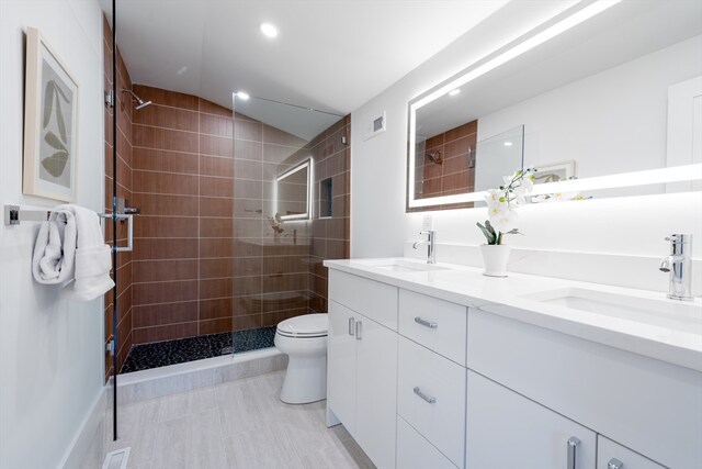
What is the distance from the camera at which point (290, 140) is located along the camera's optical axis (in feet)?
8.63

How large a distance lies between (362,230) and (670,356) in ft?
6.85

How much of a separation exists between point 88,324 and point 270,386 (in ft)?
3.84

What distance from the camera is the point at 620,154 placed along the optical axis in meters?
1.06

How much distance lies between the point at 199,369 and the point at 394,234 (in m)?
1.68

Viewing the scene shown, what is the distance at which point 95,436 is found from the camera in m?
1.62

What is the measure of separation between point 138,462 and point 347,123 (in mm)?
2637

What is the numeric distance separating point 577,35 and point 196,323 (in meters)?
3.34

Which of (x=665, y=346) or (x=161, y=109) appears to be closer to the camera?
(x=665, y=346)

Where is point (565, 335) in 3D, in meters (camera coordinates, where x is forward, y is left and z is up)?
(0.63, -0.44, -0.21)

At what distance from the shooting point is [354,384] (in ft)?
4.77

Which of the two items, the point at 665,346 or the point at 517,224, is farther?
the point at 517,224

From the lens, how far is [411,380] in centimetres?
108

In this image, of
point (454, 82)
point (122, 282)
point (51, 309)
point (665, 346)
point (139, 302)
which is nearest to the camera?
point (665, 346)

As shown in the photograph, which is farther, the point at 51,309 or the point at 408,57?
the point at 408,57

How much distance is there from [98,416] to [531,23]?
292 centimetres

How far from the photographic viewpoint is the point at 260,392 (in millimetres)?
2104

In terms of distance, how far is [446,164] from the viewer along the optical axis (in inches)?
70.5

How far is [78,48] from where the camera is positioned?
1.47m

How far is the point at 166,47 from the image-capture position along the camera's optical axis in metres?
2.18

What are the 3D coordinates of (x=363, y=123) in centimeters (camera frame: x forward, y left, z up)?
(251, -10, 91)

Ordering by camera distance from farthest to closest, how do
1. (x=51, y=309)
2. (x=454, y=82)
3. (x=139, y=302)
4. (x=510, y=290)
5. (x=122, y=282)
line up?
(x=139, y=302), (x=122, y=282), (x=454, y=82), (x=51, y=309), (x=510, y=290)

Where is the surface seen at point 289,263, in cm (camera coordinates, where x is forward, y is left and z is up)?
(272, 55, -25)
